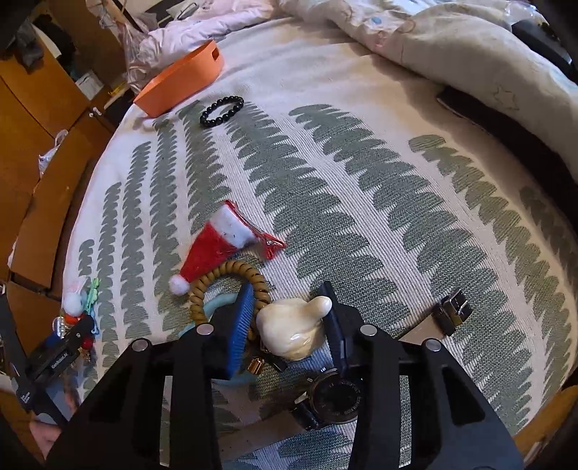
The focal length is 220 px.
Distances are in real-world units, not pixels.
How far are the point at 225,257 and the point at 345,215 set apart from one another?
0.263ft

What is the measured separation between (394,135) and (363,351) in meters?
0.17

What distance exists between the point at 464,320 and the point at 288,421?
11.6 centimetres

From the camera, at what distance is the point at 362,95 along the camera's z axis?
19.9cm

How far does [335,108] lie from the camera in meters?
0.20

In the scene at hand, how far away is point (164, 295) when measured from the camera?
16.5cm

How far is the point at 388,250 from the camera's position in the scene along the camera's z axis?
0.401 feet

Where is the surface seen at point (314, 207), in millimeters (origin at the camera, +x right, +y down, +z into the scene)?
(19, -16, 146)

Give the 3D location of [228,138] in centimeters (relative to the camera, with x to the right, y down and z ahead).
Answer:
(-5.8, -9.5, 20.8)

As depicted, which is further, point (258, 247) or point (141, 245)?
point (141, 245)

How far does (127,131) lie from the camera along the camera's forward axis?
1.295ft

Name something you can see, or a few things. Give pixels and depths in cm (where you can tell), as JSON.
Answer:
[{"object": "rumpled quilt", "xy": [452, 40]}, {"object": "cream glossy clip", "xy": [293, 329], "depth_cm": 9.6}, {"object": "black bead bracelet", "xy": [221, 110]}, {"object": "Santa-hat clip", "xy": [220, 246], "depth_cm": 13.0}, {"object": "watch", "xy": [336, 398], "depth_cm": 9.6}, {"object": "metal clasp", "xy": [452, 315], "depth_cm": 8.9}]

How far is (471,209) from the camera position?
11.6cm

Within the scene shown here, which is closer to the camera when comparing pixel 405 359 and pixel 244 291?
pixel 405 359

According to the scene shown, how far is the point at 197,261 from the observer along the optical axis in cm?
13.5

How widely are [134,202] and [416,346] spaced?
323 mm

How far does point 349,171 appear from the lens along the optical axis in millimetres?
152

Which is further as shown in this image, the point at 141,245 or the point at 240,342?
the point at 141,245
